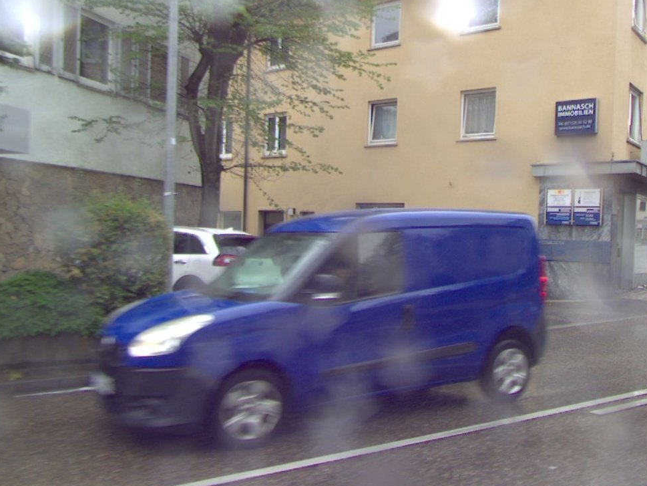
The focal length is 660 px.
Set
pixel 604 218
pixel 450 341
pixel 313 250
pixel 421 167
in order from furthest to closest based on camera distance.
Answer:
pixel 421 167
pixel 604 218
pixel 450 341
pixel 313 250

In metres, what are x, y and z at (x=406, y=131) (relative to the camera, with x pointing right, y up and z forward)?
(2.43, 3.11, 19.07)

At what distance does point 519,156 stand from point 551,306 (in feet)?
36.2

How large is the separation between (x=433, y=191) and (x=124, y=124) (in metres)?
8.81

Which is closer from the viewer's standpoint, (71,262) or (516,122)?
(71,262)

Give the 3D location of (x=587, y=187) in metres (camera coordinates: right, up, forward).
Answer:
(6.39, 1.28, 15.73)

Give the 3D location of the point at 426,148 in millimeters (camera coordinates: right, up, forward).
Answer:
(2948, 2573, 18634)

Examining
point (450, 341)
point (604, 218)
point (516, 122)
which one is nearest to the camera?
point (450, 341)

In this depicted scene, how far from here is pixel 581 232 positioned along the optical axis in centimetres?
1588

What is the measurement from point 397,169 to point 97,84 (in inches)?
347

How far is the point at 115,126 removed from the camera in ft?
46.5

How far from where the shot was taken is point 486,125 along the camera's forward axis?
58.2 ft

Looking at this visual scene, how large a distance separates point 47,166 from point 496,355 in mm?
9763

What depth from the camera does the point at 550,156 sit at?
53.8ft

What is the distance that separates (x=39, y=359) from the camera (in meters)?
7.28

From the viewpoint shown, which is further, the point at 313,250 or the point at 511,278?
the point at 511,278

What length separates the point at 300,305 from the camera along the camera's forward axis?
510cm

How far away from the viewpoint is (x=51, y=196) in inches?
502

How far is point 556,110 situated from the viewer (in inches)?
636

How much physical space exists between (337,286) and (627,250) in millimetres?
14327

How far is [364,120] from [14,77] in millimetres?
10732

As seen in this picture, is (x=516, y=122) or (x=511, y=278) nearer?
(x=511, y=278)

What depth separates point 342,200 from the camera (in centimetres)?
2044
